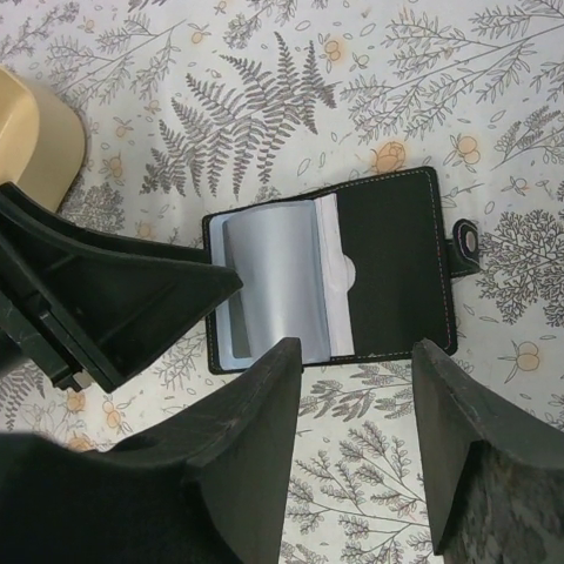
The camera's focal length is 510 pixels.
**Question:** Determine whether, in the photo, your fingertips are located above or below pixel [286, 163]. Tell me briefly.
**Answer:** In the photo, the fingertips are below pixel [286, 163].

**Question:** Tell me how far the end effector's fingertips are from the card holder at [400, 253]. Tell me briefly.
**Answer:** Distance is 13.9 cm.

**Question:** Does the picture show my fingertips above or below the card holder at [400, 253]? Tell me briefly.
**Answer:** The fingertips appear below the card holder at [400, 253] in the picture.

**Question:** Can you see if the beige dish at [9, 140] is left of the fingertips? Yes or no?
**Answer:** yes

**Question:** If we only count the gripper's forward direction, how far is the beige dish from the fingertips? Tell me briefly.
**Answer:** Roughly 26.8 cm.

